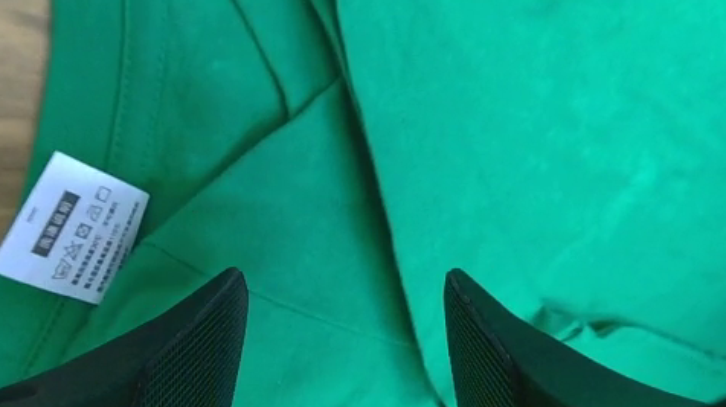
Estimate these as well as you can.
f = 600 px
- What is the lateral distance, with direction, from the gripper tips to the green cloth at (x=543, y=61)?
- Right by 7.4 centimetres.
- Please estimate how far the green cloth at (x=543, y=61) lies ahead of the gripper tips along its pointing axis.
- Roughly 10.7 centimetres.
